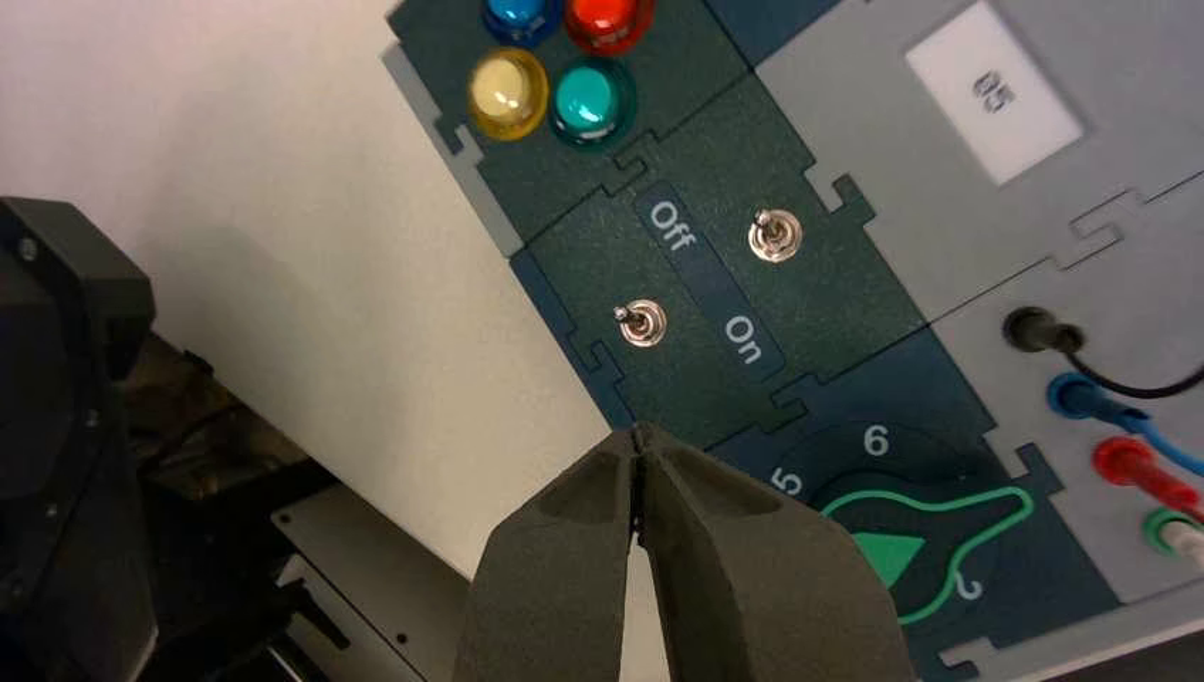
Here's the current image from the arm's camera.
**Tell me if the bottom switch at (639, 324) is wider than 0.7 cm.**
Yep.

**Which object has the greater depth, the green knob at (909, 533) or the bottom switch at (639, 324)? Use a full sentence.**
For the green knob at (909, 533) versus the bottom switch at (639, 324), the deeper object is the bottom switch.

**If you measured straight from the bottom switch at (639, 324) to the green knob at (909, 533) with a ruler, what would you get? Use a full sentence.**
The straight-line distance between the bottom switch at (639, 324) and the green knob at (909, 533) is 10.9 cm.

